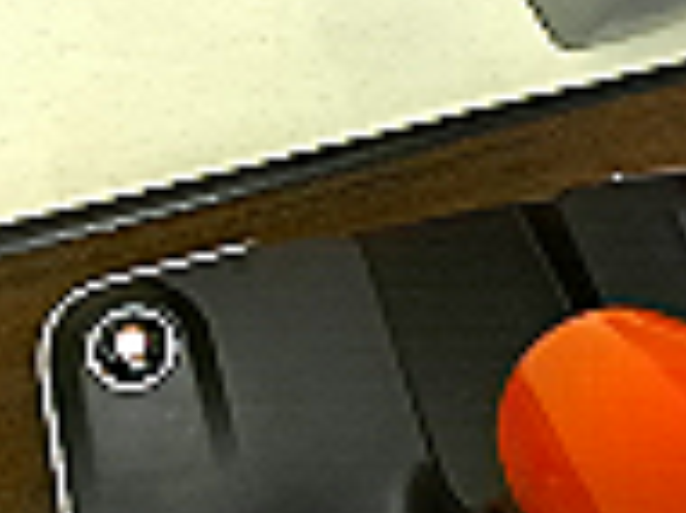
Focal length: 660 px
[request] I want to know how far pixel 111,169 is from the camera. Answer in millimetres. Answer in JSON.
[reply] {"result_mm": 805}
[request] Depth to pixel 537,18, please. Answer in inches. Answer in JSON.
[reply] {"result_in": 35.6}
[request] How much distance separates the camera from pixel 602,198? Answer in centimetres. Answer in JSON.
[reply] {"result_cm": 59.3}
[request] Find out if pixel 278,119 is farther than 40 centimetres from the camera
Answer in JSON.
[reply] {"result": true}
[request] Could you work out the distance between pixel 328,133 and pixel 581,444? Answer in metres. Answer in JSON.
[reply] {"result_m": 0.789}
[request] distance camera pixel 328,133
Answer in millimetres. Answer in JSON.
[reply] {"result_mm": 876}
